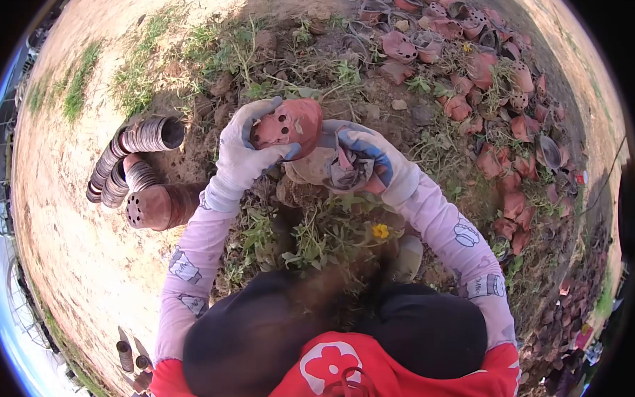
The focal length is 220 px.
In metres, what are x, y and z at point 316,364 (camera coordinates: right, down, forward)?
(0.001, 0.176, 0.180)

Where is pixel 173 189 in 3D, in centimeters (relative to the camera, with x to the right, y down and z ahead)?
(-31.2, -2.5, 39.2)

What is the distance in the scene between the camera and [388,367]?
16.1 cm

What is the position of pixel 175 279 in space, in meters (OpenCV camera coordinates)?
(-0.204, 0.113, 0.243)

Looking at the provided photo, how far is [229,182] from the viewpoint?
25.5cm

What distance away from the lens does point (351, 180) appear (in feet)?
0.881

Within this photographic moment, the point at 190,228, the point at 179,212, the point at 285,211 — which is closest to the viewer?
the point at 190,228

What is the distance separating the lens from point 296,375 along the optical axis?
0.158 metres

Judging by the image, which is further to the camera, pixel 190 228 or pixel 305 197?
pixel 305 197

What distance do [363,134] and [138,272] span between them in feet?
3.086

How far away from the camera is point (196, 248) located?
0.261 meters

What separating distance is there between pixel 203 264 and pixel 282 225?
0.845ft

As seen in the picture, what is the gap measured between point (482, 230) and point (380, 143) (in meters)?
0.538

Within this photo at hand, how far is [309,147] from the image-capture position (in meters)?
0.297

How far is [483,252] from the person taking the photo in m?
0.235

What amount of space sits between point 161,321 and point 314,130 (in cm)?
33.6

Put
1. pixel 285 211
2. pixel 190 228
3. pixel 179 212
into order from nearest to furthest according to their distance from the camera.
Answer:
1. pixel 190 228
2. pixel 179 212
3. pixel 285 211

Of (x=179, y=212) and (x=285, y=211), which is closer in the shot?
(x=179, y=212)

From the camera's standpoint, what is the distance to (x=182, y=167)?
55.8cm

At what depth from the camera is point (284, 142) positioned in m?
0.262

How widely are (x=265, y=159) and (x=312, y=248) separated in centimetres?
20.4

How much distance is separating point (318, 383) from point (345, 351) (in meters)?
0.056
